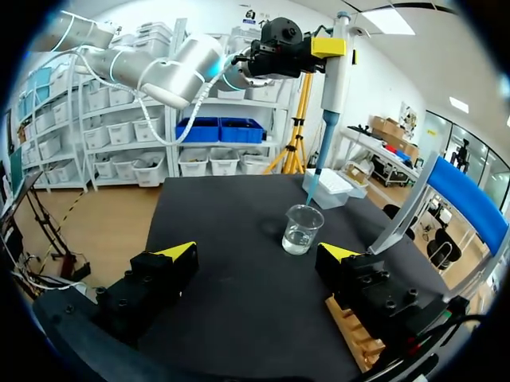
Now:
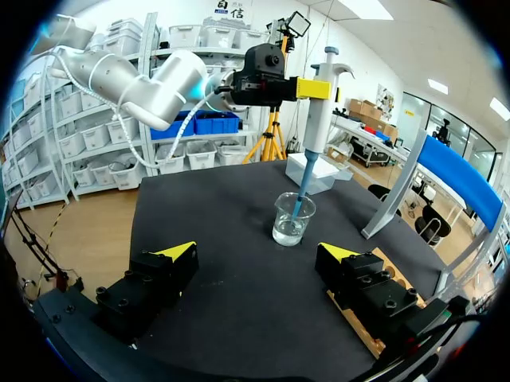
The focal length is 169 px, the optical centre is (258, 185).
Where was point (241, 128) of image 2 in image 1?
[264, 139]
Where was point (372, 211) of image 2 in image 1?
[381, 229]
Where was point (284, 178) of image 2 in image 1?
[300, 191]
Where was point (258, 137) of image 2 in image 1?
[281, 149]
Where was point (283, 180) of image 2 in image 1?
[299, 192]
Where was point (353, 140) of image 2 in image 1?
[374, 158]
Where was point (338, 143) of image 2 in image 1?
[359, 161]
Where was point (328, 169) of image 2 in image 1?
[343, 186]
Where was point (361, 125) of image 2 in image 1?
[382, 143]
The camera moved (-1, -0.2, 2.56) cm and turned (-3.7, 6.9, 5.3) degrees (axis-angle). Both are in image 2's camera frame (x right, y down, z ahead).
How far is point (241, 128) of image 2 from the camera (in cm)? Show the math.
Match in image 1: (264, 139)
Lens distortion: small
Without the rotation = (264, 139) rotated by (3.7, -6.9, -5.3) degrees = (239, 127)
Disparity in x = 239 - 241 = -2 px, too small to triangulate
Estimated depth ≈ 170.7 cm
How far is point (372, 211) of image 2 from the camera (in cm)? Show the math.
Match in image 1: (381, 229)
Lens distortion: too large to triangulate
Estimated depth ≈ 40.6 cm
